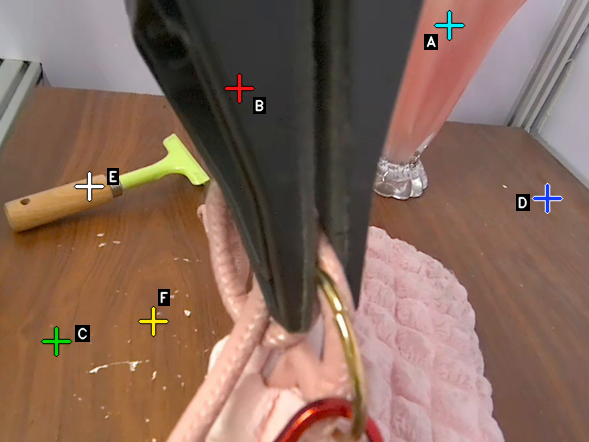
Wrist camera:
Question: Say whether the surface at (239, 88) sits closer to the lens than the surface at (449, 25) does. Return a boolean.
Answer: True

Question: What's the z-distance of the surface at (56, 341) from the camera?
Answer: Approximately 30.5 cm.

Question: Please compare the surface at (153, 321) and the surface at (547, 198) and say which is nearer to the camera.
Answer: The surface at (153, 321).

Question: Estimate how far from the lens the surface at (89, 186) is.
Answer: Approximately 40.0 cm.

